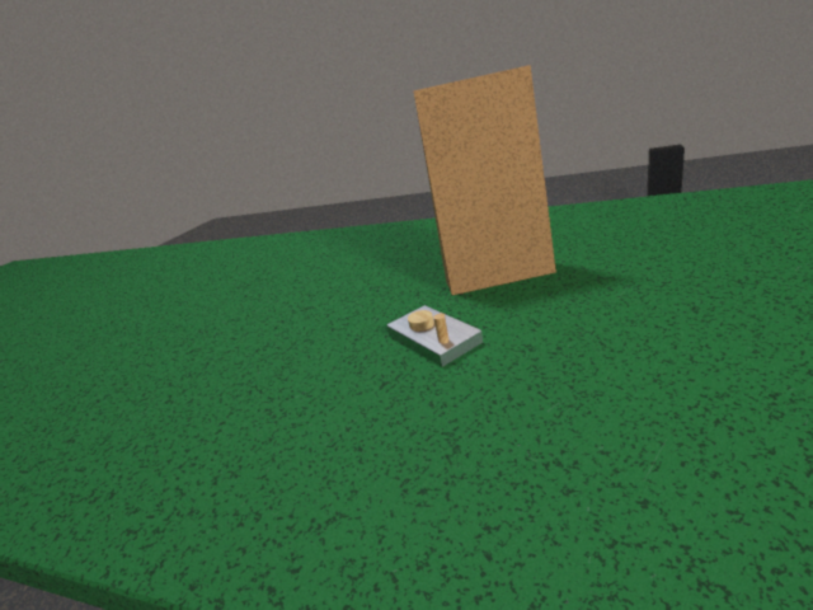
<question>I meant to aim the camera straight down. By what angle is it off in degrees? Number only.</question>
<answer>64</answer>
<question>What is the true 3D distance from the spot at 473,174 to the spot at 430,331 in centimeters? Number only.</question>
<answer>17.7</answer>
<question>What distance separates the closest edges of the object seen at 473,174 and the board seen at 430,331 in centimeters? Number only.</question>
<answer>4.9</answer>
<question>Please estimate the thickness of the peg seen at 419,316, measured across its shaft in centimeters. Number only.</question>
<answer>2.4</answer>
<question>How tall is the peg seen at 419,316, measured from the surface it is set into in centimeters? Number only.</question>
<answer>0.9</answer>
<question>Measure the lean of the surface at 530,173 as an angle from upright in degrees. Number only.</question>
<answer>10</answer>
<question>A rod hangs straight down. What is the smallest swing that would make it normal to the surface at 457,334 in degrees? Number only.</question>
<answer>1</answer>
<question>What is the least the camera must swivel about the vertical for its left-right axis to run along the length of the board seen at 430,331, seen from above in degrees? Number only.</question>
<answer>54</answer>
